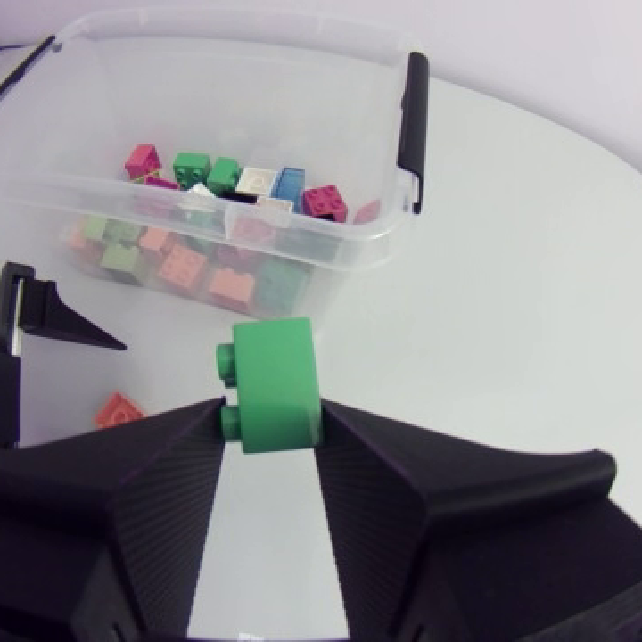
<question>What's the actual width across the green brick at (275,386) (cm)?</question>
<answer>2.1 cm.</answer>
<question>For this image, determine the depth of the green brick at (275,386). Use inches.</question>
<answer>4.0 in.</answer>
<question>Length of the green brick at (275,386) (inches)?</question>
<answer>1.3 in.</answer>
